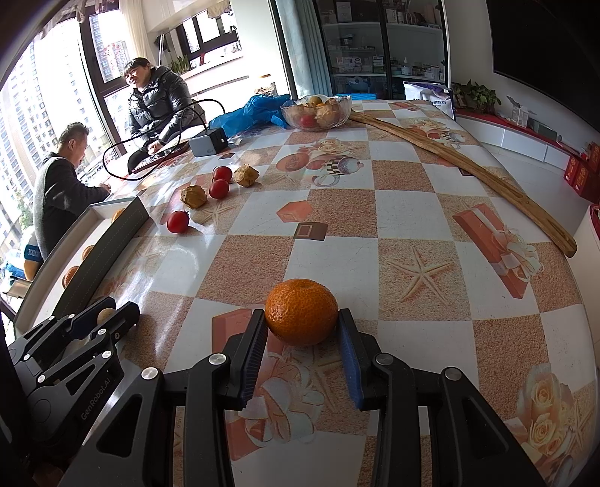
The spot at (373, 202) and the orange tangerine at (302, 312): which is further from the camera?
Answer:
Looks like the spot at (373, 202).
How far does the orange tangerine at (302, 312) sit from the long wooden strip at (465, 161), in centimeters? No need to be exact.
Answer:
Somewhere around 27 centimeters.
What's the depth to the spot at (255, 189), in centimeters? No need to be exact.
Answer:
Looks like 24 centimeters.
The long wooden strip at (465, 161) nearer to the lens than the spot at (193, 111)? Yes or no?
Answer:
Yes.
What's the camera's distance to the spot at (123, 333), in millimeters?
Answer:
125 millimeters from the camera.
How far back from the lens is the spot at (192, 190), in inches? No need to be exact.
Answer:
Close to 9 inches.
